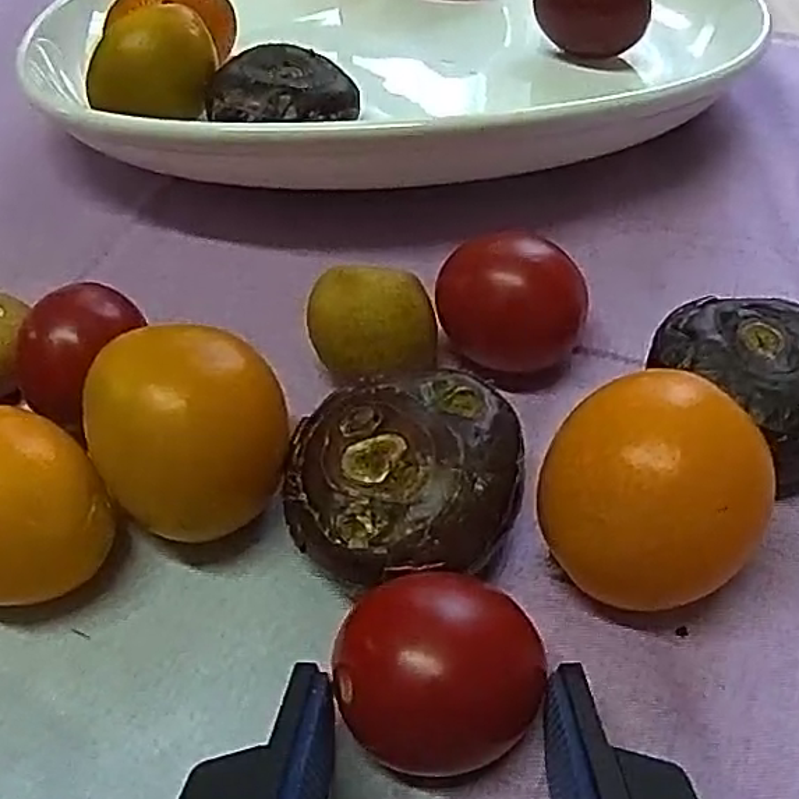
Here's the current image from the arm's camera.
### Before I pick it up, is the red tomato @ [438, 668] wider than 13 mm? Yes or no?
yes

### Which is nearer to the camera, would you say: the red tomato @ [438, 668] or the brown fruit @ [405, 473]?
the red tomato

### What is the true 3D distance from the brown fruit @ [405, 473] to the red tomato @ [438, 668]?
36 mm

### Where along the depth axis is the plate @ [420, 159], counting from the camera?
186 mm

